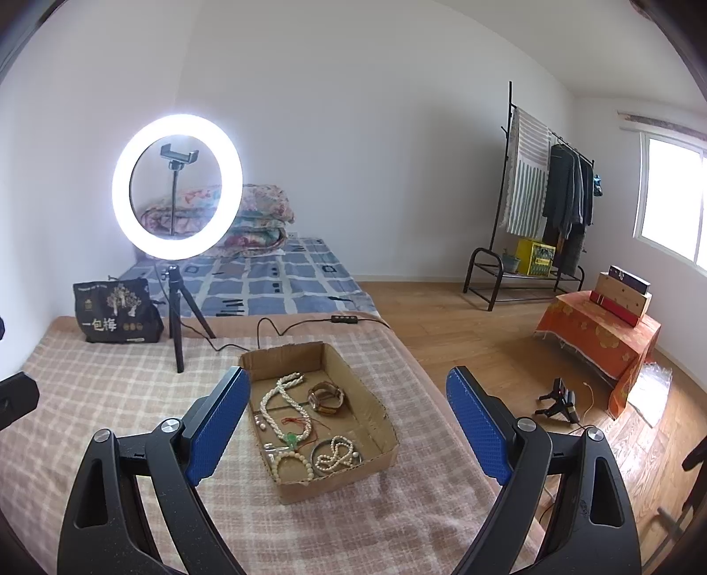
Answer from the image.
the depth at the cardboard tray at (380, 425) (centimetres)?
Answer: About 35.5 centimetres.
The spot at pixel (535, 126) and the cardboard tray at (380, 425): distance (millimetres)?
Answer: 2228 millimetres
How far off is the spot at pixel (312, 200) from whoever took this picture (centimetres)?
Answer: 165.2 centimetres from the camera.
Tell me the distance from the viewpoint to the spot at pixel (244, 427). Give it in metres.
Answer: The spot at pixel (244, 427) sits about 0.362 metres away.
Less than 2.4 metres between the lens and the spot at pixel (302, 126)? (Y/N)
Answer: Y
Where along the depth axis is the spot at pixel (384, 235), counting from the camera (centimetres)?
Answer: About 187.6 centimetres from the camera.
